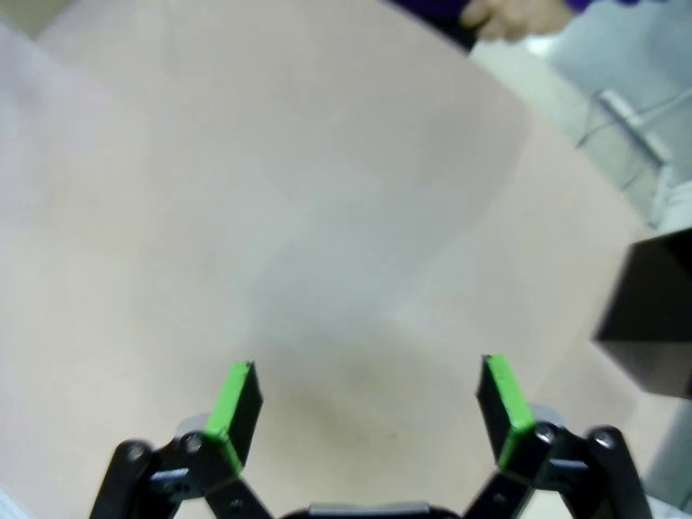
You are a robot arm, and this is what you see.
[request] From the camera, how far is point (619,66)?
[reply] ~125.3 cm
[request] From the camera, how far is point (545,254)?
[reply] ~31.3 cm
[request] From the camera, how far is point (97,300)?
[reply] ~26.8 cm
